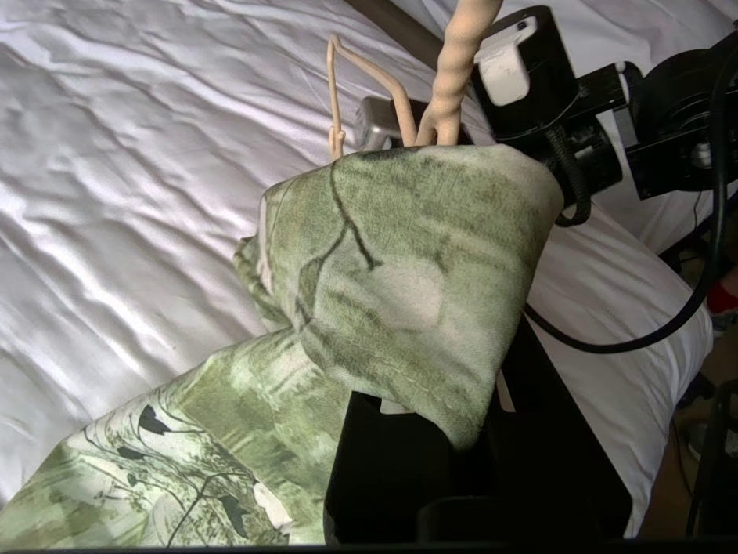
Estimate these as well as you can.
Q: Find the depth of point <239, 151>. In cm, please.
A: 54 cm or so.
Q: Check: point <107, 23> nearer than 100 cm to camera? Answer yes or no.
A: Yes.
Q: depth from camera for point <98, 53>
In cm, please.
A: That's 55 cm.
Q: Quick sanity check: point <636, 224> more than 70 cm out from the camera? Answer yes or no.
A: Yes.
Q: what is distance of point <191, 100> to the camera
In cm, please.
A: Point <191, 100> sits about 56 cm away.
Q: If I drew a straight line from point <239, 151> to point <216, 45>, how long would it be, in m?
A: The distance is about 0.16 m.
